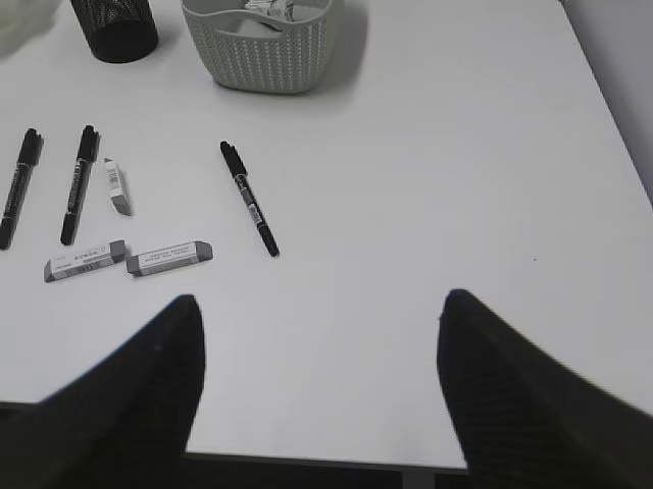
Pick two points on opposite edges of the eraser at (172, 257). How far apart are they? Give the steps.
True size: about 6.3 cm
Edges: (128, 268), (210, 248)
Apparent size = sqrt((210 - 128)^2 + (268 - 248)^2) = 84 px
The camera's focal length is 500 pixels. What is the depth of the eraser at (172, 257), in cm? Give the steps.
Depth = focal length * true size / apparent size = 500 * 6.3 / 84 = 37.5 cm
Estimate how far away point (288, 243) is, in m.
0.414
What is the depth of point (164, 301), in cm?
38.3
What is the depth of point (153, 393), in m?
0.089
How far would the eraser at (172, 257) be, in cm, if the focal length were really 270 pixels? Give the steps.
Depth = focal length * true size / apparent size = 270 * 6.3 / 84 = 20.2 cm
